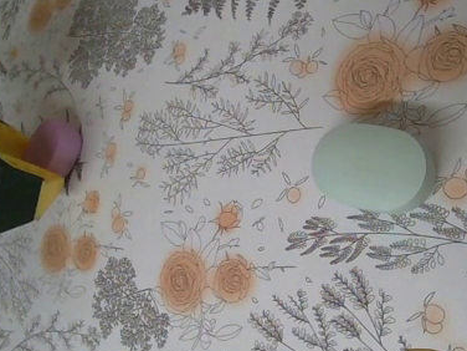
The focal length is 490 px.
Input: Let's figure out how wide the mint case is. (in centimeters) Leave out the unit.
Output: 4.1
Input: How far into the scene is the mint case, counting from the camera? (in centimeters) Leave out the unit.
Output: 22.9
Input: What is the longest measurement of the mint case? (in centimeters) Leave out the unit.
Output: 6.0
